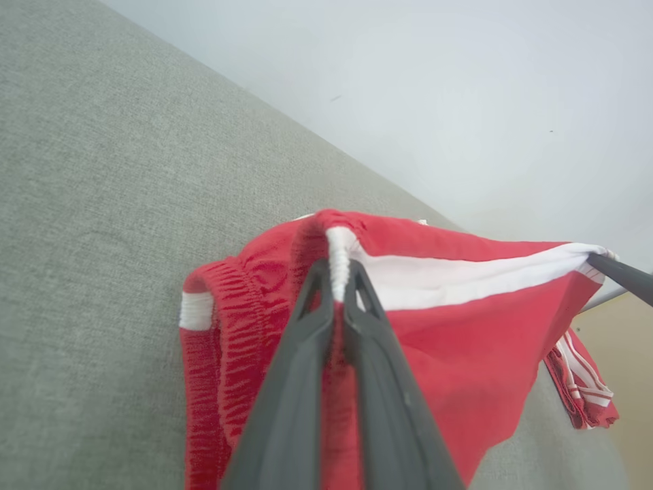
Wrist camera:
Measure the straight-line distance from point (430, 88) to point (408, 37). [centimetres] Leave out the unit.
9.1
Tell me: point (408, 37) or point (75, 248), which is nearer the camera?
point (75, 248)
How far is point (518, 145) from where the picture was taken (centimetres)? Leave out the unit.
65.1
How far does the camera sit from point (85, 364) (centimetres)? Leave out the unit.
11.9
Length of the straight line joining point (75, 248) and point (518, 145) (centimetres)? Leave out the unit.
73.9
